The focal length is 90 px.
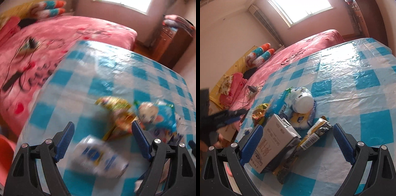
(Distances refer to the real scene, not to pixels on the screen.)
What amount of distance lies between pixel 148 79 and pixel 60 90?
0.894ft

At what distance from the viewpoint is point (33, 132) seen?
0.475 ft

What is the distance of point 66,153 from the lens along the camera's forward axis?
0.453 ft

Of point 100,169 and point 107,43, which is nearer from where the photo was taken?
point 100,169

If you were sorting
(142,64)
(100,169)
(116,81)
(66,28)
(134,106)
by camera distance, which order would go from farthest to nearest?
(66,28) > (142,64) > (116,81) > (134,106) > (100,169)

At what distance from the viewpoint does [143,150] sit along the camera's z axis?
7.2 centimetres

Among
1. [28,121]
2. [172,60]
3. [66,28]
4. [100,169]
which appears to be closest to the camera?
[100,169]

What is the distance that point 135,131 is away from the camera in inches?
3.85

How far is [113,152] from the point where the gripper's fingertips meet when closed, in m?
0.07

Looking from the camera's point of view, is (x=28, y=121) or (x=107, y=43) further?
(x=107, y=43)

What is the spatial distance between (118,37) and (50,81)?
2.390ft

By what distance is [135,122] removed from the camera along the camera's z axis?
10.5cm

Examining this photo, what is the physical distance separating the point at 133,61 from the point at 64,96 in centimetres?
27.7

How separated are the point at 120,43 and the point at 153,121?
655 mm

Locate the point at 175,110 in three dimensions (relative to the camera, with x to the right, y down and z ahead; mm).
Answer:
(261, 41, 228)

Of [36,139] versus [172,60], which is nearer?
[36,139]

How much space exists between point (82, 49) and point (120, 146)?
13.25 inches

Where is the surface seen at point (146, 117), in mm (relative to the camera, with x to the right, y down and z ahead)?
(93, 39, 159)

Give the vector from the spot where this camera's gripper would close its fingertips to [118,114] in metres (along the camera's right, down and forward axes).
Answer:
(0.029, -0.007, 0.026)

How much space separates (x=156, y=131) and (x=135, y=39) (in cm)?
135.5

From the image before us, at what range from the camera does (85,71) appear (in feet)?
0.82

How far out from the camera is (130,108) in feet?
0.67

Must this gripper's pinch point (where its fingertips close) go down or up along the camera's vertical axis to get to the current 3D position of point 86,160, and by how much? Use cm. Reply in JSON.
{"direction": "down", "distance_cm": 7.6}

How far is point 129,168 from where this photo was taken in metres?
0.13

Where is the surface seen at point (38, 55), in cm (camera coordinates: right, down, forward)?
(-35.9, -25.0, 42.2)

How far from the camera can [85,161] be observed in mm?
135

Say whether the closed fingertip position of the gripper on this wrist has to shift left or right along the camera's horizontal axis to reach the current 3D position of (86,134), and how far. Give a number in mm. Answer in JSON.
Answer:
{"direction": "left", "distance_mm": 29}
